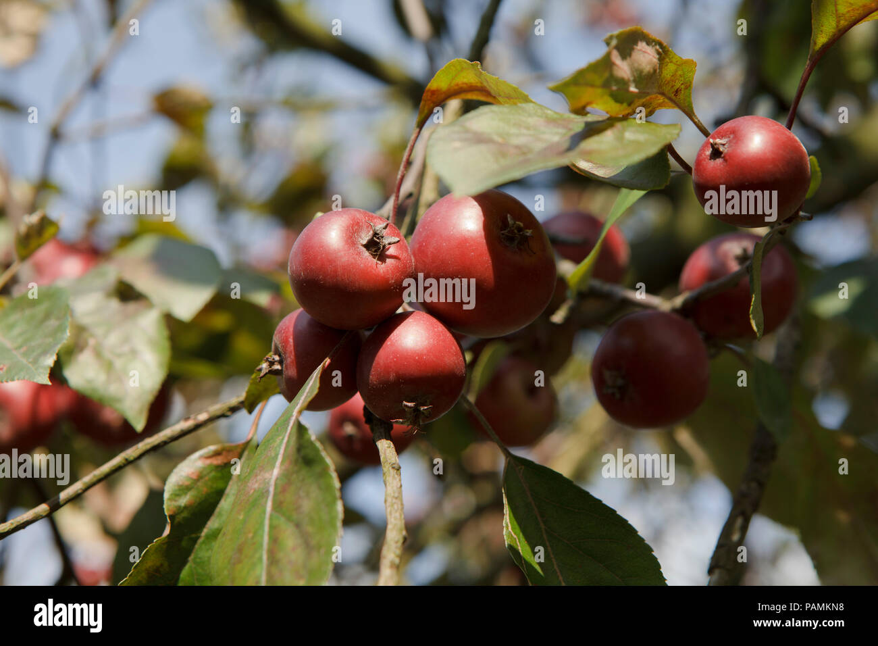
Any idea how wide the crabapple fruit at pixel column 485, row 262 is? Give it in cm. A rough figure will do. Approximately 4 cm.
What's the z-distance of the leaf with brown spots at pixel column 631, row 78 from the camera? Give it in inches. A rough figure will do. Close to 12 in.
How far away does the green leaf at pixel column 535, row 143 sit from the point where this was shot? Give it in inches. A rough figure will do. 11 in.
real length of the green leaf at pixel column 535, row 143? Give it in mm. 65 mm or so.
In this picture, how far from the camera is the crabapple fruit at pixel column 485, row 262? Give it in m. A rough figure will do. Roughly 0.31 m from the viewpoint.
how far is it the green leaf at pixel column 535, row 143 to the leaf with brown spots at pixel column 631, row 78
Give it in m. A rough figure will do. Estimated: 0.05 m.
